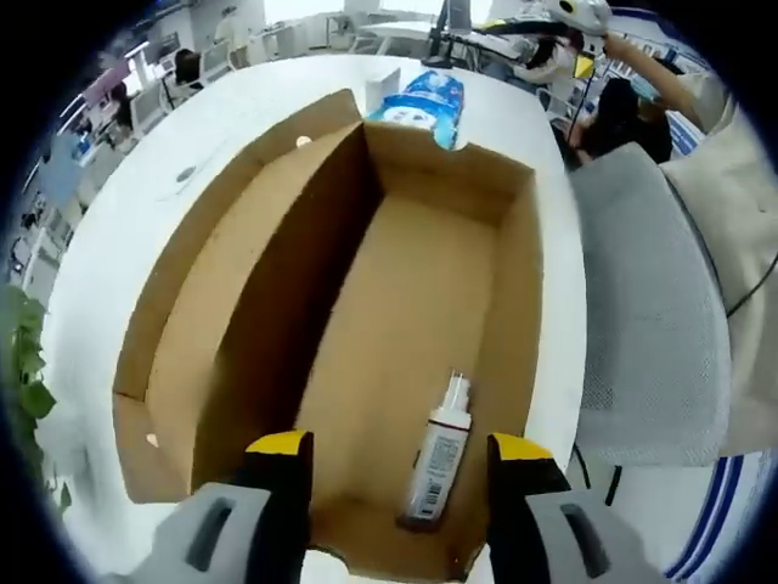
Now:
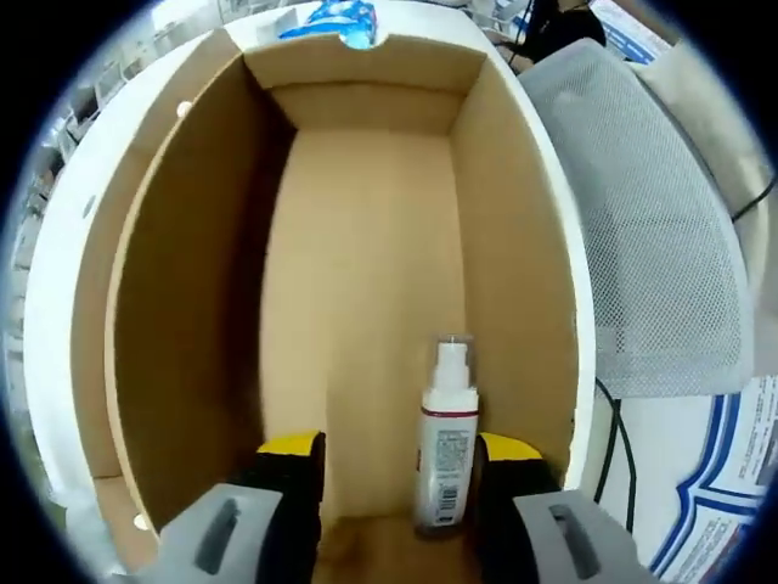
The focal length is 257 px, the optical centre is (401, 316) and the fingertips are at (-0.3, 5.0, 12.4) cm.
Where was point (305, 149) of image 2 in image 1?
[389, 211]
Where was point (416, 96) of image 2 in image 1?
[478, 192]
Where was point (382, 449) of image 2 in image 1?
[390, 447]
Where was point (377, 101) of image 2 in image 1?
[450, 188]
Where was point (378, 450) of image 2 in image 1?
[387, 448]
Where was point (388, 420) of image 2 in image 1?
[401, 426]
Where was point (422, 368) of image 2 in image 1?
[436, 394]
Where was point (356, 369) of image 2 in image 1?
[389, 388]
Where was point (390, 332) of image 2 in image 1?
[419, 363]
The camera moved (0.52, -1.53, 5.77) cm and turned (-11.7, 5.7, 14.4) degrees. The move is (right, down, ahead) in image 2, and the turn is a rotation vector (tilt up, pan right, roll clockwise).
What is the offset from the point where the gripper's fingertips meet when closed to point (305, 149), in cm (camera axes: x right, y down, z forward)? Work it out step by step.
Match in image 1: (389, 211)
Lens distortion: too large to triangulate
Depth by eye ~ 15.2 cm
Right of the camera ~ -7.1 cm
Down from the camera ~ -12.5 cm
From the fingertips = (right, down, depth) - fingertips = (-7.1, -12.5, 15.2) - (-0.3, 5.0, 12.4) = (-6.8, -17.5, 2.8) cm
Is that point where the fingertips would close? no
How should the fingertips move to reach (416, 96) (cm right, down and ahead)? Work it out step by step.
Match in image 1: (478, 192)
Lens distortion: too large to triangulate
Depth by eye ~ 13.0 cm
Right of the camera ~ 1.1 cm
Down from the camera ~ -15.4 cm
From the fingertips = (right, down, depth) - fingertips = (1.1, -15.4, 13.0) - (-0.3, 5.0, 12.4) = (1.4, -20.4, 0.6) cm
Is that point where the fingertips would close? no
